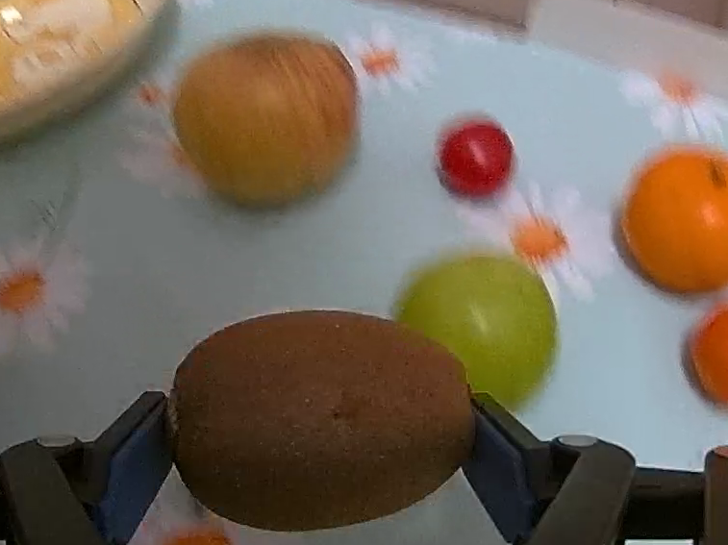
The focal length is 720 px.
**Question:** Is the breadth of the kiwi smaller than 2 centimetres? Yes or no?
**Answer:** No

